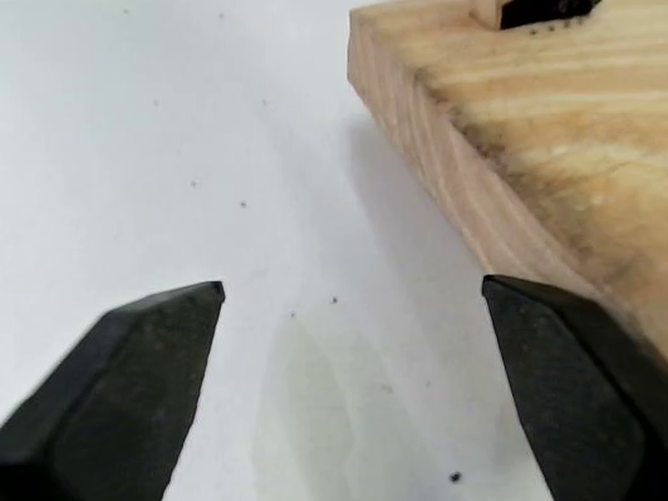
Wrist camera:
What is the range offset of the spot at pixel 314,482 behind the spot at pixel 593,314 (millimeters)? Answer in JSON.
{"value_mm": 42}
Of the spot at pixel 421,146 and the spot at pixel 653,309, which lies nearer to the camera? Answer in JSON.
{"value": "spot at pixel 653,309"}
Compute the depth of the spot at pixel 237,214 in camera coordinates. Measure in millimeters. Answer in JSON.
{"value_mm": 162}
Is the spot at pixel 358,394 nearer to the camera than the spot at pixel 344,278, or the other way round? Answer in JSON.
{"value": "spot at pixel 358,394"}
